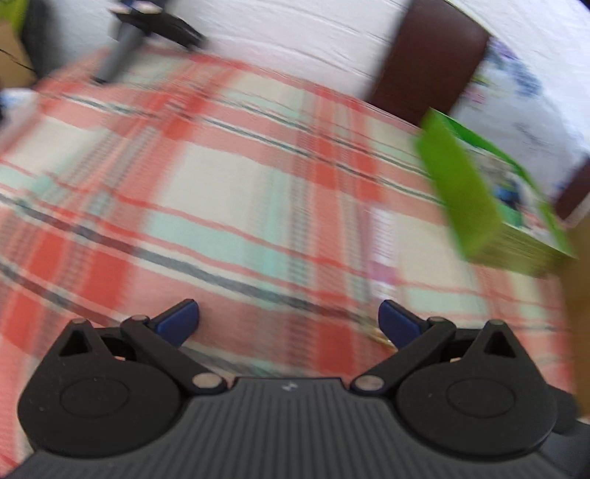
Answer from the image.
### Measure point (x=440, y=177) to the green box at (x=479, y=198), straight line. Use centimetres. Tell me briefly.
I'd say 7.9 centimetres.

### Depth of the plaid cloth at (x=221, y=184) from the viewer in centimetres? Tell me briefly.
Around 21.0 centimetres.

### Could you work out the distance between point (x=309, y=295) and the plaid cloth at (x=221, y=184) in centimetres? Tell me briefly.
Straight line: 10.9 centimetres.

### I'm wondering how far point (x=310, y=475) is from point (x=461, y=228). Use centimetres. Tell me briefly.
30.1 centimetres

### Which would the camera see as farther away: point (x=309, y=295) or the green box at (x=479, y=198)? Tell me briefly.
The more distant is the green box at (x=479, y=198).

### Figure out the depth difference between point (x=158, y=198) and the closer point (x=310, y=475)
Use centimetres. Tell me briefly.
It's 14.9 centimetres deeper.

